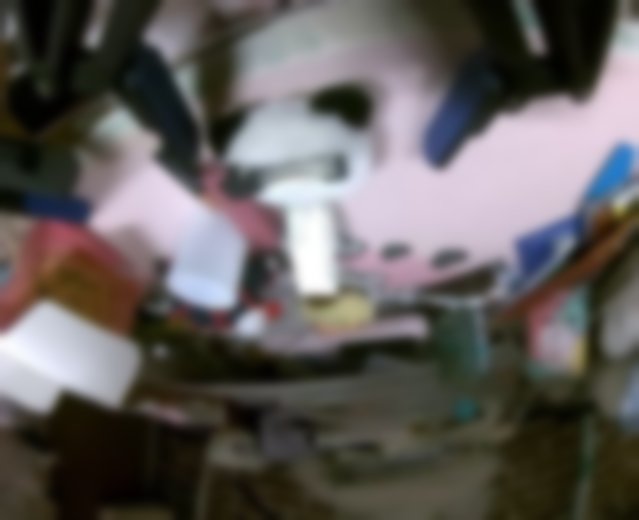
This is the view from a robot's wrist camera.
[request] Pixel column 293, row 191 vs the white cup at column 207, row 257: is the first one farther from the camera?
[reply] no
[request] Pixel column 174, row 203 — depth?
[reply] It's about 15.8 cm away.
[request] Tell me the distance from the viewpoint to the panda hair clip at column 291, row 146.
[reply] Looks like 9.1 cm.
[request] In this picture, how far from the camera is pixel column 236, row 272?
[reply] Its depth is about 14.4 cm.
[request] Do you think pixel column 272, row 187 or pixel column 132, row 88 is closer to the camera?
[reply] Pixel column 132, row 88 is nearer.
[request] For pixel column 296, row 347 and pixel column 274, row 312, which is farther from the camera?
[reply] Pixel column 296, row 347 is the farther one.
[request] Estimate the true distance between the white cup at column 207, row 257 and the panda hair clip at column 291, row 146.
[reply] roughly 7.3 cm
